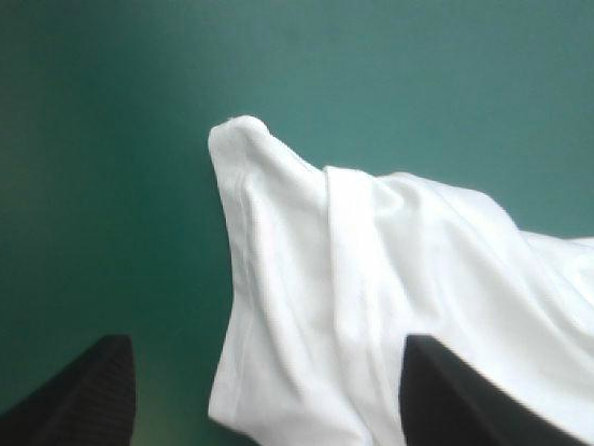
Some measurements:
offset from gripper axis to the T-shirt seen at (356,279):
4.9 cm to the right; 5.5 cm down.
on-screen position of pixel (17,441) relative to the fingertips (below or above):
Below.
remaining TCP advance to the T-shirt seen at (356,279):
16.0 cm.
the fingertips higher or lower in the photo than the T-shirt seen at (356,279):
Lower.
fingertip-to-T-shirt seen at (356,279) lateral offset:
4.9 cm to the right.
